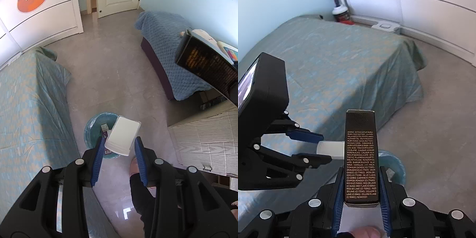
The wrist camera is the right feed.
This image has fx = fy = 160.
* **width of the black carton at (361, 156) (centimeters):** 2.4
